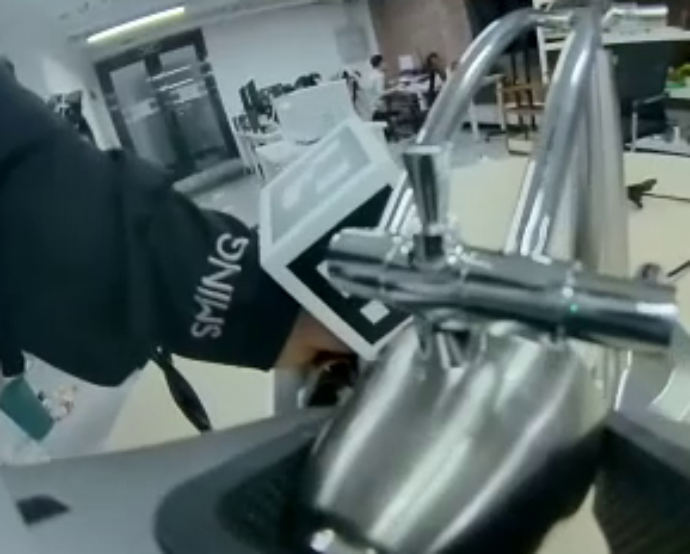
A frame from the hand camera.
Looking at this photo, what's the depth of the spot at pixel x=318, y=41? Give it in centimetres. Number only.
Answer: 535.9
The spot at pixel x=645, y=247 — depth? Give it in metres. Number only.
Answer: 0.304
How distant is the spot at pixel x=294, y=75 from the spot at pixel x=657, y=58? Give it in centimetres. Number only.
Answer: 534.3
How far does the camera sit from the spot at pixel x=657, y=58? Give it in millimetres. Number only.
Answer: 1396
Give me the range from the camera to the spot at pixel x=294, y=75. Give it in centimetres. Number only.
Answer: 554.1
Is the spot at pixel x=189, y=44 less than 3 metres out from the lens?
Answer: No
